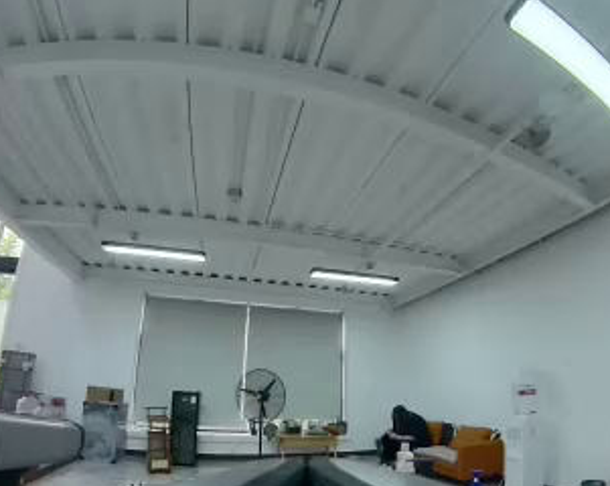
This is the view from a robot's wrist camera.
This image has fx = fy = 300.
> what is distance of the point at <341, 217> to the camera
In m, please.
3.23 m
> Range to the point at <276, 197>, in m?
2.95 m
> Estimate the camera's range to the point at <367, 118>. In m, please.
2.06 m
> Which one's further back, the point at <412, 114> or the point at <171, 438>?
the point at <171, 438>
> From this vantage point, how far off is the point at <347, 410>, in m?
4.45 m
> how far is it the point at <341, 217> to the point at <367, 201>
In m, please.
0.38 m
